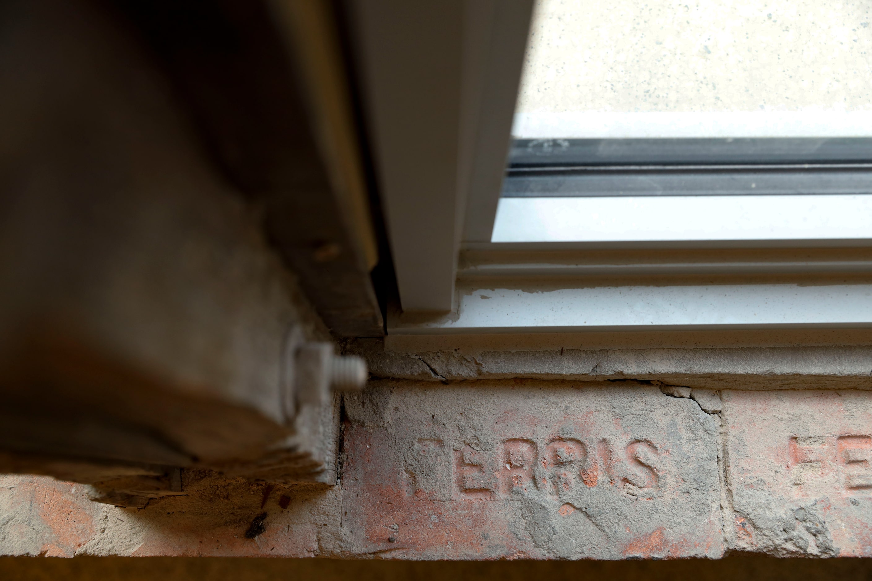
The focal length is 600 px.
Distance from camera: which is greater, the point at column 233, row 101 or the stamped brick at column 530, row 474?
The stamped brick at column 530, row 474 is farther.
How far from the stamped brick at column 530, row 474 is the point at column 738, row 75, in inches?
Best guess: 8.8 in.
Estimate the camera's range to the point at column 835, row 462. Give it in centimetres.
Depth: 33.7 cm.
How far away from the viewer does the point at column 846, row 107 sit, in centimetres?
Its depth is about 27.5 cm.
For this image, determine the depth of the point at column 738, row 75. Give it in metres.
About 0.267 m.
